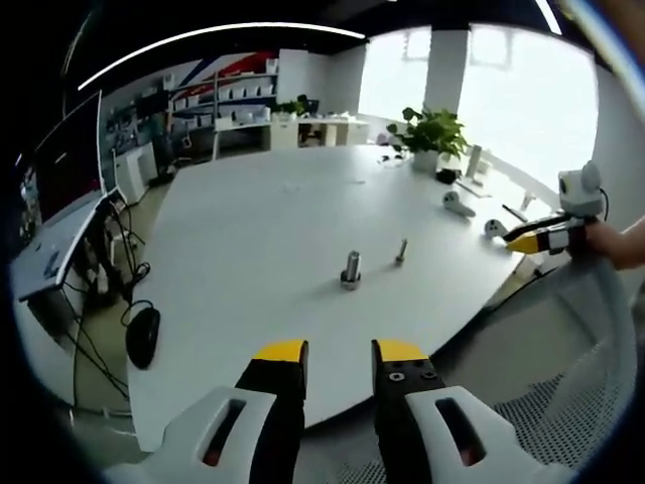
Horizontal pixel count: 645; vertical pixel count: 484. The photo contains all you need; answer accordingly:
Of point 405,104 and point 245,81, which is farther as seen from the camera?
point 245,81

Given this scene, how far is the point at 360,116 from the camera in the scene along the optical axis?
12.789ft

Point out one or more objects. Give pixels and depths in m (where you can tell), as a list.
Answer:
- thin threaded stud [401, 252]: 0.409 m
- black mouse [143, 336]
- white table [252, 222]: 0.500 m
- thick metal post [350, 270]: 0.341 m

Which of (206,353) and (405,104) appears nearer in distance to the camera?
(206,353)

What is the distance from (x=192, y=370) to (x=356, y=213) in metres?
0.51

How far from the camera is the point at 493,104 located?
164.2 centimetres

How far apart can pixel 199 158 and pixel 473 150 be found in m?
4.73

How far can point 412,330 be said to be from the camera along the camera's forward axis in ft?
0.98

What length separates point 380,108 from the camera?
135.18 inches

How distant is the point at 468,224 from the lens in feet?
1.95

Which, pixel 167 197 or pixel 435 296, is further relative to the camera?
pixel 167 197

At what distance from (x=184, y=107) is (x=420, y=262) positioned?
5645mm

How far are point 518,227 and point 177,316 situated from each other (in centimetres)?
56.5

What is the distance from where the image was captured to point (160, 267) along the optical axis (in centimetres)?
34.4

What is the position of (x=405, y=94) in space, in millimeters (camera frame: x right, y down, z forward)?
(1199, -2646, 2892)

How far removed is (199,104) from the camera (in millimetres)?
3335

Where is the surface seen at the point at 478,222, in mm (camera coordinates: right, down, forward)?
(487, -83, 617)

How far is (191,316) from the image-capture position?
277mm
